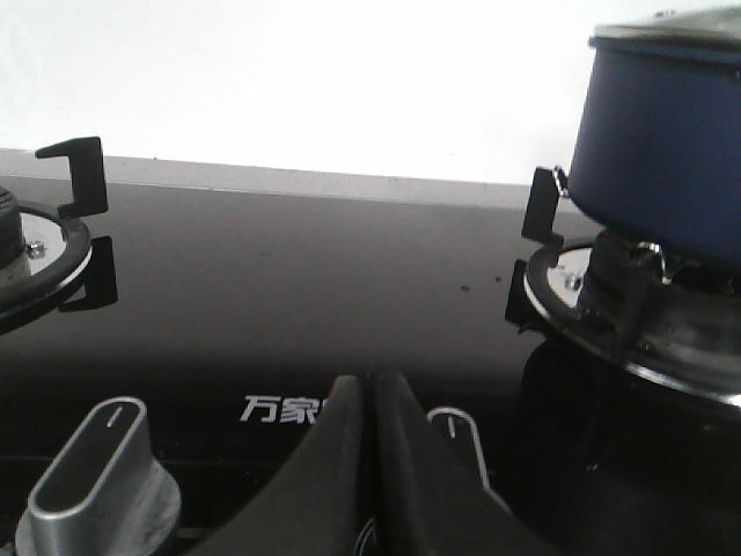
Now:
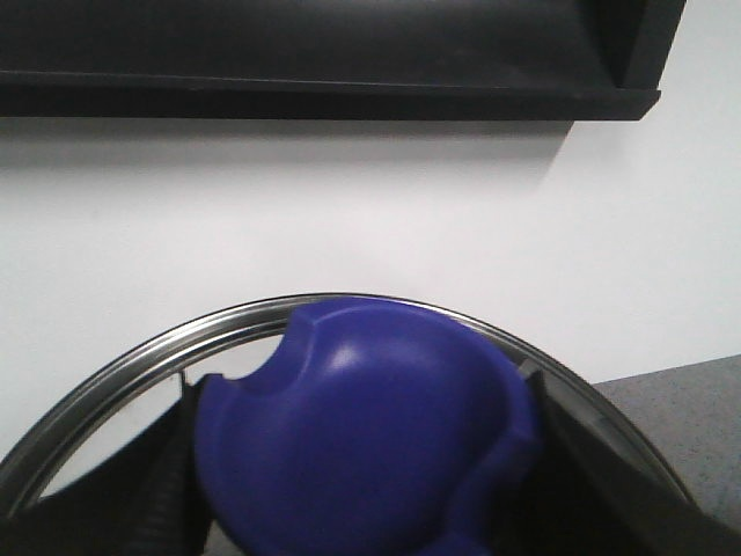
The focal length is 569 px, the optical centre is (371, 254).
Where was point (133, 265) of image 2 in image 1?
out of view
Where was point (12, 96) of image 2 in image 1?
out of view
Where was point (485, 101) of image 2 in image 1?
out of view
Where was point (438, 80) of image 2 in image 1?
out of view
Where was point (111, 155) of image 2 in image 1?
out of view
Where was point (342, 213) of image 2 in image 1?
out of view
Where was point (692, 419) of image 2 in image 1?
out of view
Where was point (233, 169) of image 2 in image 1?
out of view
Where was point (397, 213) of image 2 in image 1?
out of view
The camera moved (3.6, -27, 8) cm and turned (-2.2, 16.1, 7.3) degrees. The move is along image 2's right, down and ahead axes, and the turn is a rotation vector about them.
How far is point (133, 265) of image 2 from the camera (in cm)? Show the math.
In image 1: out of view, so can't triangulate
Depth ≈ 38.1 cm
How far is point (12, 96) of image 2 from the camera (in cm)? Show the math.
In image 1: out of view, so can't triangulate
Depth ≈ 26.8 cm
